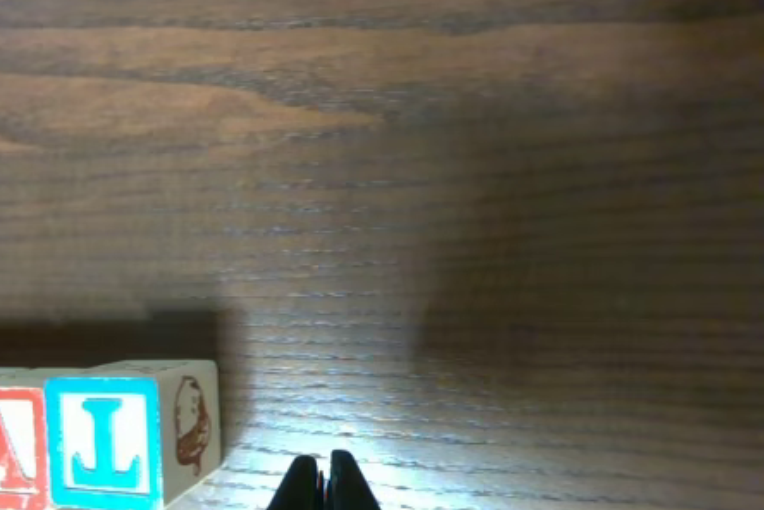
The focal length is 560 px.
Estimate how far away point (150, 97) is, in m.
0.153
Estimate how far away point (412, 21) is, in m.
0.134
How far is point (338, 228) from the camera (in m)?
0.140
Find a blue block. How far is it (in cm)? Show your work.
Pixel: (102, 409)
Endpoints: (101, 377), (107, 508)
Size in pixels = sqrt((107 - 101)^2 + (508 - 377)^2) = 131 px
True size: about 2.9 cm
Depth = focal length * true size / size in pixels = 560 * 2.9 / 131 = 12.4 cm
